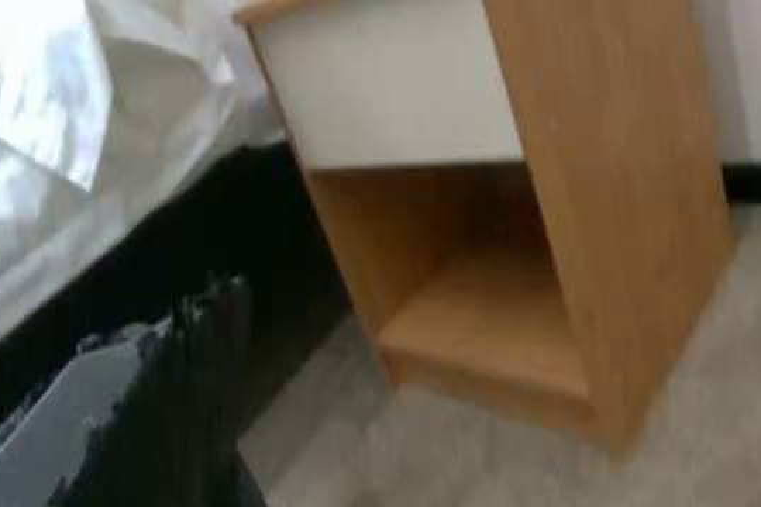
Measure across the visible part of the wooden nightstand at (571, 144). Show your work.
Real span ≈ 50.3 cm
Opposite edges: (332, 241), (707, 90)
Apparent span = √((707 - 332)² + (241 - 90)²) = 404 px
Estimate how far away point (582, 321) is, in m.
0.690
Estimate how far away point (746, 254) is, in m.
0.902
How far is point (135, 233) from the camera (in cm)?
83.1
